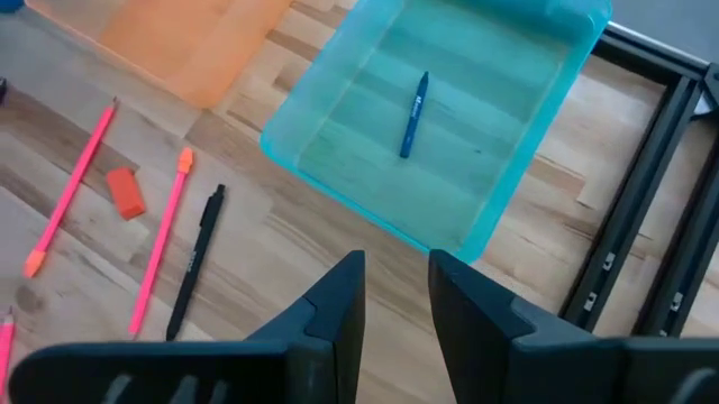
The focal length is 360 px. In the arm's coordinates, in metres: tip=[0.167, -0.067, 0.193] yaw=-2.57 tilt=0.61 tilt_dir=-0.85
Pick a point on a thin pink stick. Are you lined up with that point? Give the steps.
Thin pink stick: pixel (8, 323)
Going straight down, the gripper lands at: (404, 283)
Offset right in the picture: about -0.352 m
Offset up in the picture: about -0.035 m
Picture right, in the arm's axes = (cos(yaw), sin(yaw)) = (cos(-2.57), sin(-2.57)) = (-0.841, -0.541)
Picture up, in the arm's axes = (-sin(yaw), cos(yaw)) = (0.541, -0.841)
Move = offset right * picture right + offset up * picture up = -0.352 * (-0.841, -0.541) + (-0.035) * (0.541, -0.841) = (0.277, 0.220) m
Target = tip + move = (0.167, -0.067) + (0.277, 0.220) = (0.444, 0.153) m
Length of the move = sqrt(0.277^2 + 0.220^2) = 0.354 m
Lined up (within 0.02 m)? 0.354 >= 0.02, so no
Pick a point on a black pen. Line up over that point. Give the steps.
Black pen: pixel (208, 220)
Going straight down, the gripper lands at: (404, 283)
Offset right in the picture: about -0.177 m
Offset up in the picture: about 0.057 m
Picture right, in the arm's axes = (cos(yaw), sin(yaw)) = (cos(-2.57), sin(-2.57)) = (-0.841, -0.541)
Picture up, in the arm's axes = (-sin(yaw), cos(yaw)) = (0.541, -0.841)
Move = offset right * picture right + offset up * picture up = -0.177 * (-0.841, -0.541) + 0.057 * (0.541, -0.841) = (0.180, 0.048) m
Target = tip + move = (0.167, -0.067) + (0.180, 0.048) = (0.347, -0.019) m
Length of the move = sqrt(0.180^2 + 0.048^2) = 0.186 m
Lined up to begin with (within 0.02 m)? 0.186 >= 0.02, so no
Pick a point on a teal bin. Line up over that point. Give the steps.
Teal bin: pixel (500, 49)
Going straight down, the gripper lands at: (404, 283)
Offset right in the picture: about 0.101 m
Offset up in the picture: about 0.227 m
Picture right, in the arm's axes = (cos(yaw), sin(yaw)) = (cos(-2.57), sin(-2.57)) = (-0.841, -0.541)
Picture up, in the arm's axes = (-sin(yaw), cos(yaw)) = (0.541, -0.841)
Move = offset right * picture right + offset up * picture up = 0.101 * (-0.841, -0.541) + 0.227 * (0.541, -0.841) = (0.038, -0.246) m
Target = tip + move = (0.167, -0.067) + (0.038, -0.246) = (0.205, -0.313) m
Length of the move = sqrt(0.038^2 + (-0.246)^2) = 0.249 m
Lined up to begin with (within 0.02 m)? 0.249 >= 0.02, so no
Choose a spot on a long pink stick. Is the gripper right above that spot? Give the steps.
Long pink stick: pixel (36, 257)
Going straight down, the gripper lands at: (404, 283)
Offset right in the picture: about -0.337 m
Offset up in the picture: about 0.023 m
Picture right, in the arm's axes = (cos(yaw), sin(yaw)) = (cos(-2.57), sin(-2.57)) = (-0.841, -0.541)
Picture up, in the arm's axes = (-sin(yaw), cos(yaw)) = (0.541, -0.841)
Move = offset right * picture right + offset up * picture up = -0.337 * (-0.841, -0.541) + 0.023 * (0.541, -0.841) = (0.296, 0.163) m
Target = tip + move = (0.167, -0.067) + (0.296, 0.163) = (0.463, 0.096) m
Length of the move = sqrt(0.296^2 + 0.163^2) = 0.338 m
Lined up (within 0.02 m)? 0.338 >= 0.02, so no
